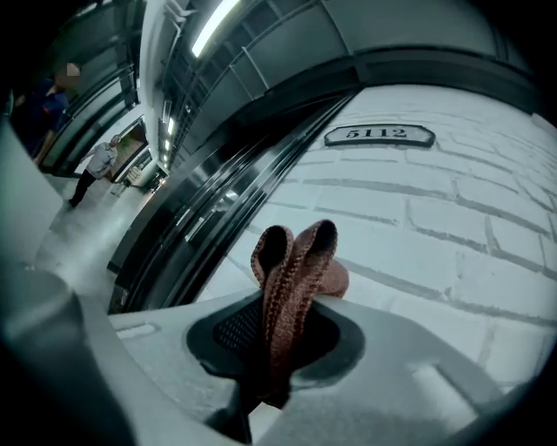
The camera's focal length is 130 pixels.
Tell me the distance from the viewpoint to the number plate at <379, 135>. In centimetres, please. About 22.2 centimetres.
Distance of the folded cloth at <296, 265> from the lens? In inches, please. About 3.2 inches.
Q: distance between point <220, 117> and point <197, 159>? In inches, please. About 37.4 inches.
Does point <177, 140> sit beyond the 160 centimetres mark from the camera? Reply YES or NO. YES.
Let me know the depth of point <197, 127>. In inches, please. About 97.6 inches.
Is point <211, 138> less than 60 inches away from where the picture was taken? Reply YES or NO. NO.
